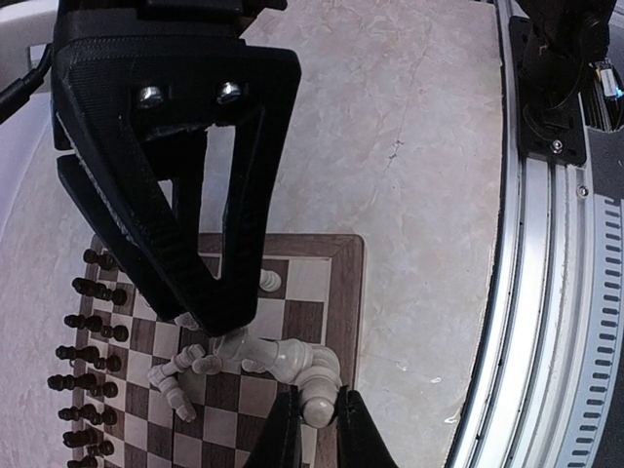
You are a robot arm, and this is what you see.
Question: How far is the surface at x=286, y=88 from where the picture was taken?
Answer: About 9.4 cm

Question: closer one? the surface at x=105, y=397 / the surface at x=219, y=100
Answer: The surface at x=219, y=100

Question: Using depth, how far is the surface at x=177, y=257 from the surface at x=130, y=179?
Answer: About 2.4 cm

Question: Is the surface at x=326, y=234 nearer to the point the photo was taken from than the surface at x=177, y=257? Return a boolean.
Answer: False

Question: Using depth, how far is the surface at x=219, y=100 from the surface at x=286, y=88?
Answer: About 2.1 cm

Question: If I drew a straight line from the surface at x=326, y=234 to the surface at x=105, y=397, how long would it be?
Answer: About 26.3 cm

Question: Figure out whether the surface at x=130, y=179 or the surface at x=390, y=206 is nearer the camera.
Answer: The surface at x=130, y=179

